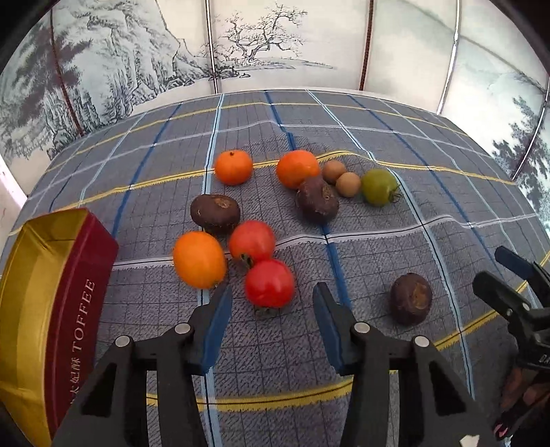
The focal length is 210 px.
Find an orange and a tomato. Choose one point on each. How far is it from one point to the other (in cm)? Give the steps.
Orange: pixel (199, 260), depth ≈ 12.5 cm
Tomato: pixel (270, 281), depth ≈ 12.1 cm
Gap in the image plane ≈ 4.5 cm
Depth gap = 12.5 - 12.1 = 0.4 cm
Straight-line distance = √(gap in the image plane² + depth gap²) = √(4.5² + 0.4²) = 4.5 cm
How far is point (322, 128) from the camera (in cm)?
29.4
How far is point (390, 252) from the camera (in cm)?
16.1
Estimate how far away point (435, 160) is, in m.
0.265
